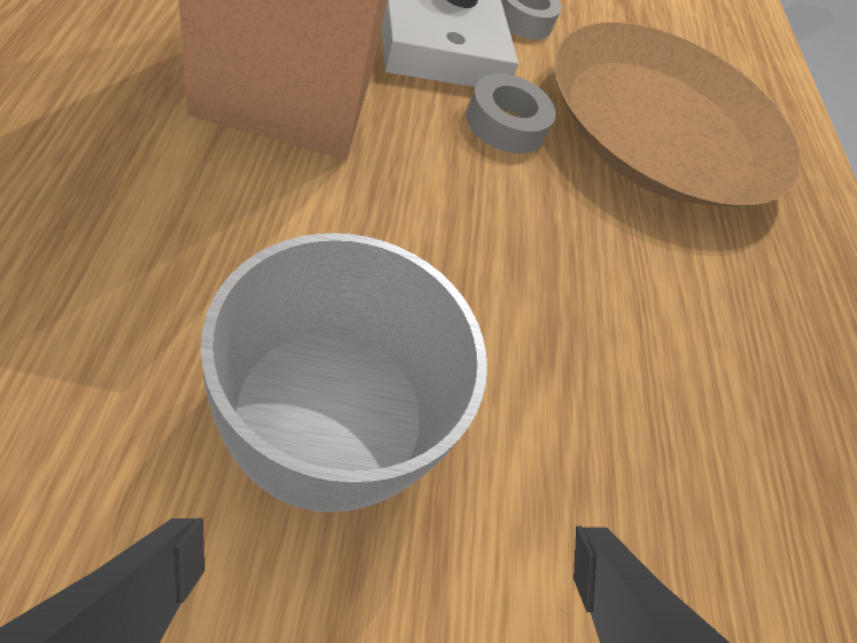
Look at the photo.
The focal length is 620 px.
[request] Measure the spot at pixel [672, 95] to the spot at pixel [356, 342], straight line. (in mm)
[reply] approx. 356 millimeters
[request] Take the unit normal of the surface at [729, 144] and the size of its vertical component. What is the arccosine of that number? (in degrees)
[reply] approx. 0°
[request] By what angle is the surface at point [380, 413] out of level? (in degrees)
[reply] approx. 0°
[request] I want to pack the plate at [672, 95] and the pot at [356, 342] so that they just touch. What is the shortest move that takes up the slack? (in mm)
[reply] approx. 197 millimeters
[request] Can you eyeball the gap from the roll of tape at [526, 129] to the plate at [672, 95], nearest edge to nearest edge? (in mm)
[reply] approx. 7 millimeters
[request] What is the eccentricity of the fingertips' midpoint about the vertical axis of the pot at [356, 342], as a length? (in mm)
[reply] approx. 80 millimeters
